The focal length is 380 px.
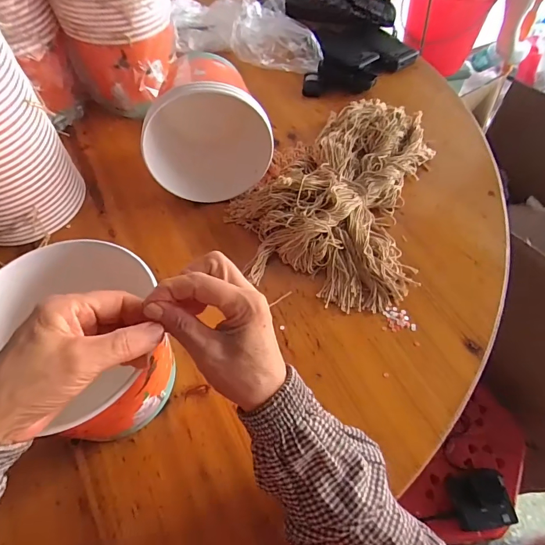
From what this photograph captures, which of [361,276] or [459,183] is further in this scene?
[459,183]

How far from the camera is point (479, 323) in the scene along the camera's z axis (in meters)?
0.449

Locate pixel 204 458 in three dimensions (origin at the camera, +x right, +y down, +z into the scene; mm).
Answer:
(-67, 182, 369)

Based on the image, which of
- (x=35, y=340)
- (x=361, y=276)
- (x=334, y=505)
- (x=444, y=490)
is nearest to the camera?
(x=35, y=340)

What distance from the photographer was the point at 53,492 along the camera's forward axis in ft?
1.167

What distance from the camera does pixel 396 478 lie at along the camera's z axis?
0.364m

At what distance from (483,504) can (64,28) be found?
919mm

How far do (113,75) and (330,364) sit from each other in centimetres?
53.8

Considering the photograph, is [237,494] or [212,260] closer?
[212,260]

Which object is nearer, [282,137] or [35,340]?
[35,340]

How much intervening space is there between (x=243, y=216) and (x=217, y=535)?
1.193 ft

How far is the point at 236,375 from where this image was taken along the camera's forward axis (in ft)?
0.827

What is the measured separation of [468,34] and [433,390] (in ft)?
4.726

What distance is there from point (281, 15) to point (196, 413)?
74.6cm

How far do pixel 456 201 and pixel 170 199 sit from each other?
0.427 m

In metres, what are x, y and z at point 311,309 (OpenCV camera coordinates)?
(0.048, 0.045, 0.461)

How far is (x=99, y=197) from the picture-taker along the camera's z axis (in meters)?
0.556

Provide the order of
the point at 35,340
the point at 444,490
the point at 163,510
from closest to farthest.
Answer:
1. the point at 35,340
2. the point at 163,510
3. the point at 444,490

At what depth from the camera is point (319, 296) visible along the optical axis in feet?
1.542

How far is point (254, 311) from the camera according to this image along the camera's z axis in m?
0.255

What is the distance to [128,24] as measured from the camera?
20.83 inches

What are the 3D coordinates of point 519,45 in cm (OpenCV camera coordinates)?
(86.5, -79.6, 132.7)

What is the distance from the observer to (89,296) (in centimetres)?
25.2
